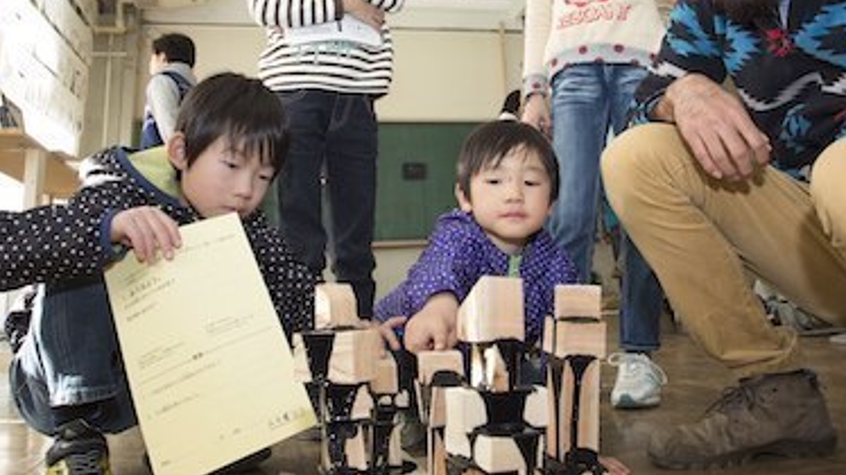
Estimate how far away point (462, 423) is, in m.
0.579
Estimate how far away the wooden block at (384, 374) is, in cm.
100.9
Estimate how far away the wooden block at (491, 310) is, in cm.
64.9
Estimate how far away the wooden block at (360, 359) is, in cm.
74.9
